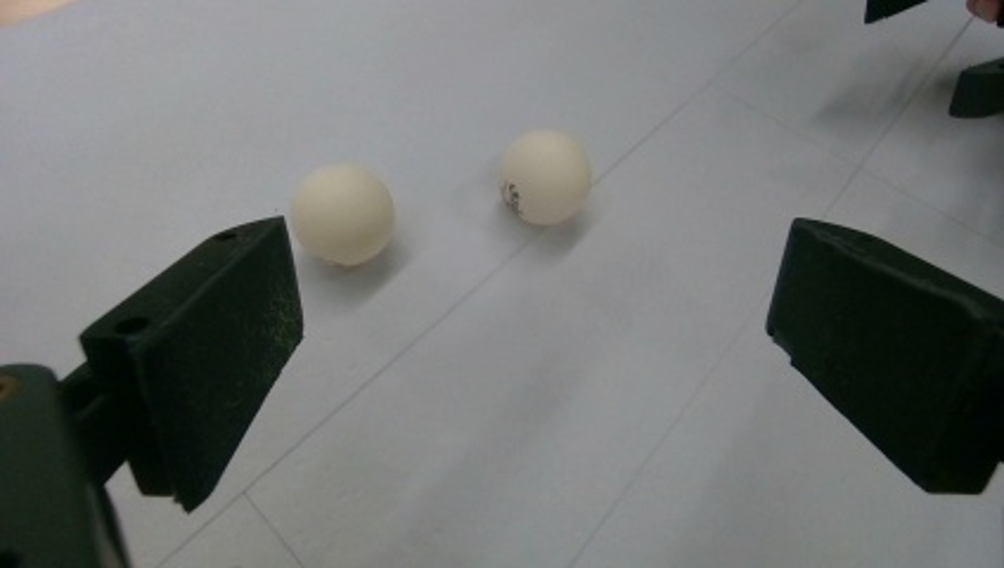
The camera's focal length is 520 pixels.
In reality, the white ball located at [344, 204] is 37 mm wide.
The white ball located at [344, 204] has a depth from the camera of 188 mm.
